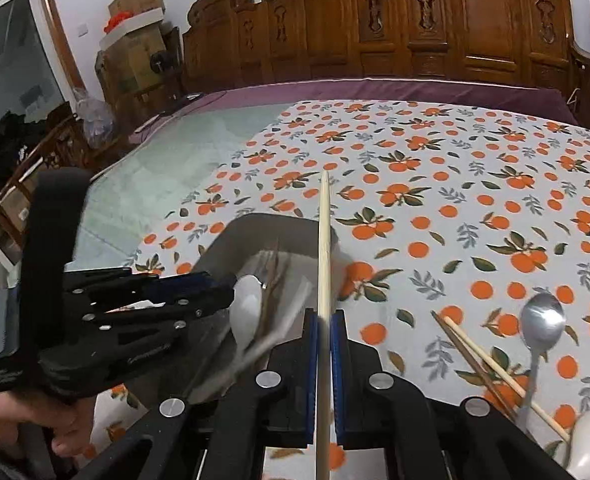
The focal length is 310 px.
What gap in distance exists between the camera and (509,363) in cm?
18.1

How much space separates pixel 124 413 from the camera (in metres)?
0.23

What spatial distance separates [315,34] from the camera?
1.19 metres

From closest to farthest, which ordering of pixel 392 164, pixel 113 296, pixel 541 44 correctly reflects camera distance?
pixel 113 296
pixel 392 164
pixel 541 44

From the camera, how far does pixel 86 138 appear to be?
4.959 feet

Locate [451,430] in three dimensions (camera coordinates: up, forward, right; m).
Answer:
(-0.050, 0.061, 0.039)

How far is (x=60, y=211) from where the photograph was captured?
4.08 inches

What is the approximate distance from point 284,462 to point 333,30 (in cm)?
146.4

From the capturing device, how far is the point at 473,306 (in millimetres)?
227

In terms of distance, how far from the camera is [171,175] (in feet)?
1.99

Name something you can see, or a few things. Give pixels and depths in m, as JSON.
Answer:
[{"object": "pale chopstick", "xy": [323, 257], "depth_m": 0.145}, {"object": "steel spoon", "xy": [543, 322], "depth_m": 0.176}, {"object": "tablecloth", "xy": [476, 186], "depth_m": 0.333}, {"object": "tray", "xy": [246, 231], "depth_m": 0.322}]

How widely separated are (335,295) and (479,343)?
135 millimetres

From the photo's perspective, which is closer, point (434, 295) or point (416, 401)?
point (416, 401)

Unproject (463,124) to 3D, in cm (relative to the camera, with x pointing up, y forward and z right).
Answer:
(20.4, 45.3, 29.0)

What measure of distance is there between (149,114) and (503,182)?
6.237ft

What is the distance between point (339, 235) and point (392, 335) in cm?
13.5

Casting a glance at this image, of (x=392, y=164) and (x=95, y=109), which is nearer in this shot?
(x=392, y=164)

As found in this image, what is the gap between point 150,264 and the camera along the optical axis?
0.39 metres
